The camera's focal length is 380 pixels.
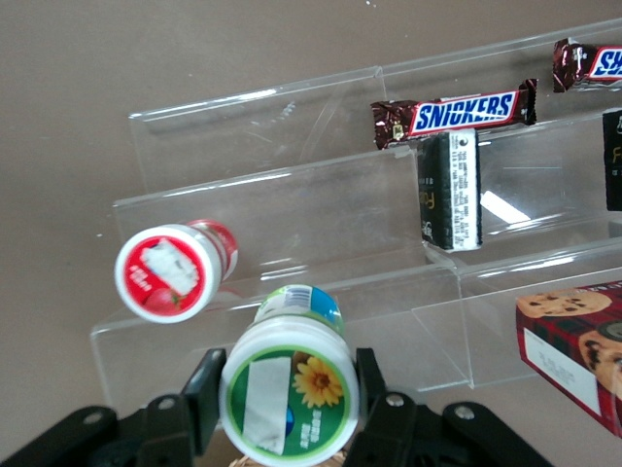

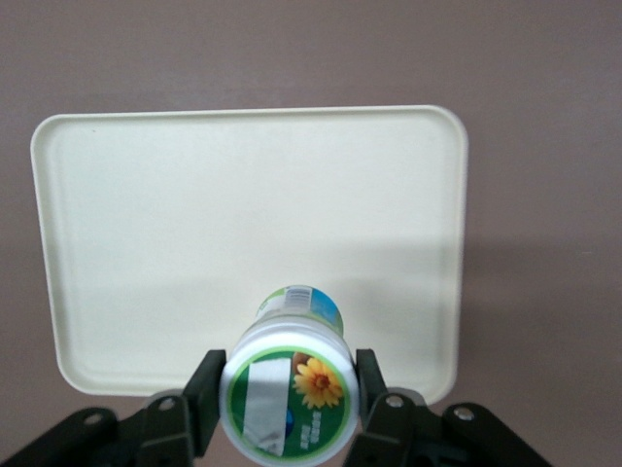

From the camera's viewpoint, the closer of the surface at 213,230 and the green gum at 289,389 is the green gum at 289,389.
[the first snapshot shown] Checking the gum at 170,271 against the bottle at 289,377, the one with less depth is the bottle.
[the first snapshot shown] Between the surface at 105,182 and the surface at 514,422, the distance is 49.4cm.
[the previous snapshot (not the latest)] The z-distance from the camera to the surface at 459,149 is 22.7cm.
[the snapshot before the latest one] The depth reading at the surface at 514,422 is 39.9cm.
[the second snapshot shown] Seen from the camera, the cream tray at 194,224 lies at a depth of 34.6cm.
